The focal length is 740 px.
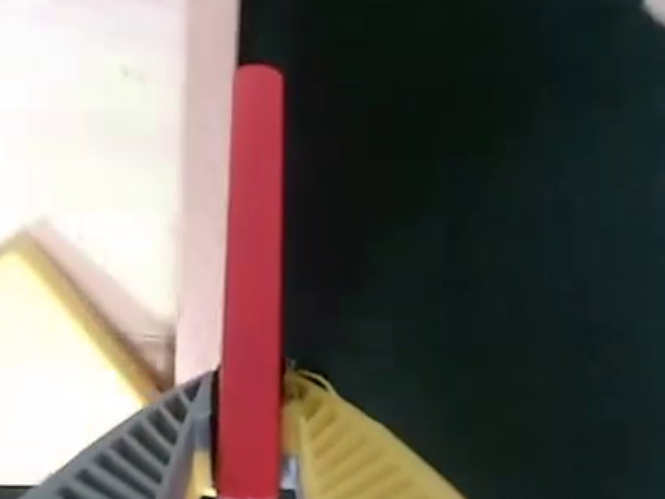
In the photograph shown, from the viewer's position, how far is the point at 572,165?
175 mm

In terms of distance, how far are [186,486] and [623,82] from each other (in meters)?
0.127

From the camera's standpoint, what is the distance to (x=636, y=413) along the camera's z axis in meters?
0.207

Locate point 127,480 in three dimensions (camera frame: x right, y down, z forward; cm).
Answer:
(-2.6, 2.9, 9.3)

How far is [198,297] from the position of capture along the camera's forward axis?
16.4 centimetres

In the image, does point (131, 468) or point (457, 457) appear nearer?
point (131, 468)

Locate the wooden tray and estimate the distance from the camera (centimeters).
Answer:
(211, 118), 15.0 centimeters

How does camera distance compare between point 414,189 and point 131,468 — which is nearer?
point 131,468

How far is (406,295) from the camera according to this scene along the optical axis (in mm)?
184

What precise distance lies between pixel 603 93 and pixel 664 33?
0.017 meters

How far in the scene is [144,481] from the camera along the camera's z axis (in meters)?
0.092

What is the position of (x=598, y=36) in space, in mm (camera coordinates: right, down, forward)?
(56, -45, 164)

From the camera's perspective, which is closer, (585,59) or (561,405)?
(585,59)

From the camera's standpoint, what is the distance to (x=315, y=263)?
0.178m

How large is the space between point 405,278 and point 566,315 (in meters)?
0.043

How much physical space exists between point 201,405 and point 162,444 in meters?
0.011

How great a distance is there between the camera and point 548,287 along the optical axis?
7.38 inches

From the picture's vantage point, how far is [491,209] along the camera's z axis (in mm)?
177
